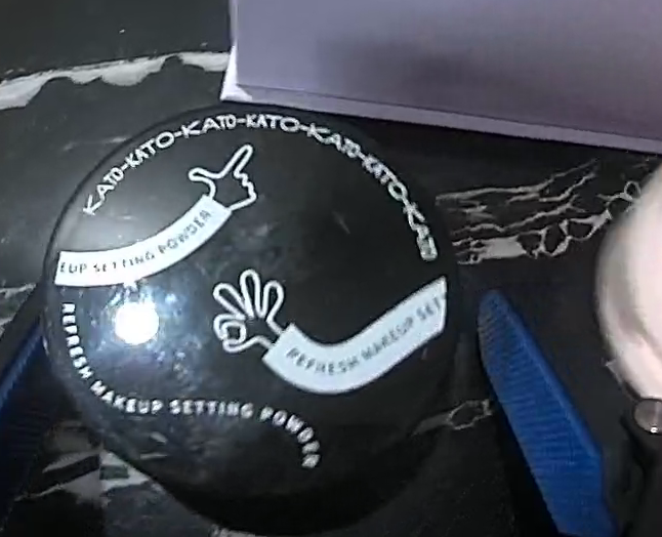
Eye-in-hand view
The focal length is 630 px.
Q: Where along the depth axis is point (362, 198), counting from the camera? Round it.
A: 10 centimeters.
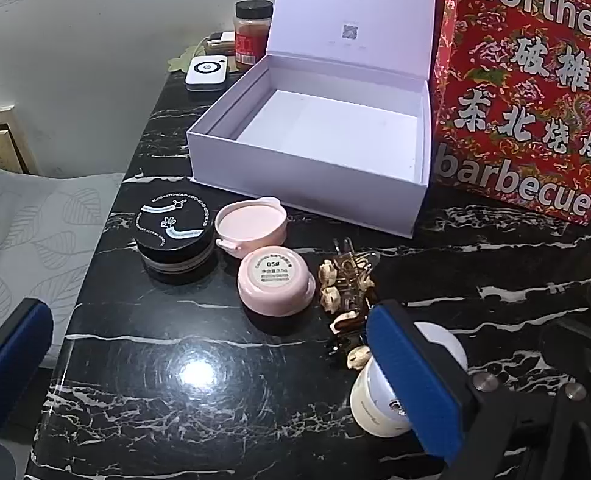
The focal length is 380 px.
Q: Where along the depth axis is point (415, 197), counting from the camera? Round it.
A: 30 centimeters.
